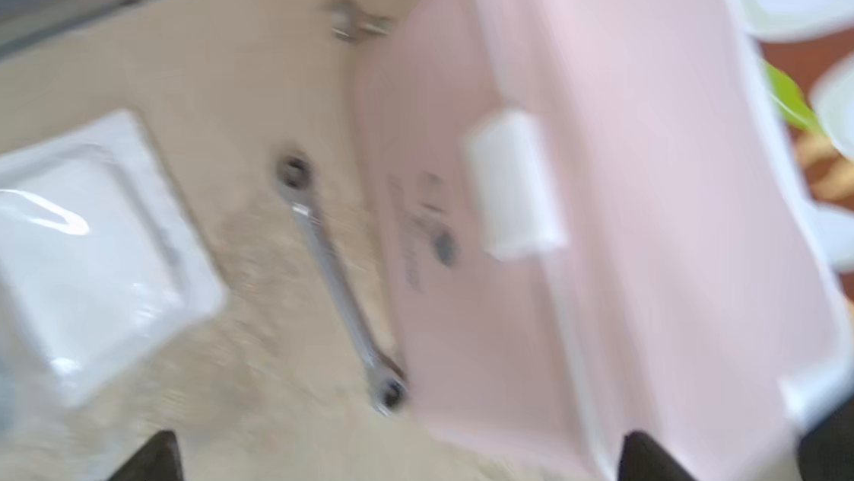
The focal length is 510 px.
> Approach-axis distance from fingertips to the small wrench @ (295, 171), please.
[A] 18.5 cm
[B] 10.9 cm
[A]
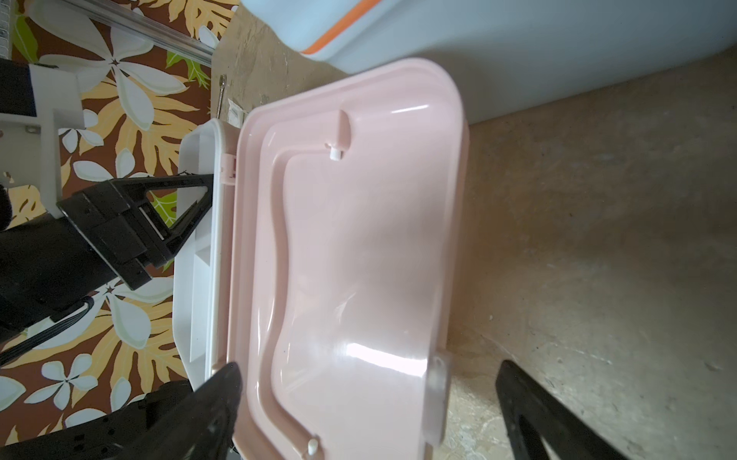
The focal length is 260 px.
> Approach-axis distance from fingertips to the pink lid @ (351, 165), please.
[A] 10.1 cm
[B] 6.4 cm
[B]
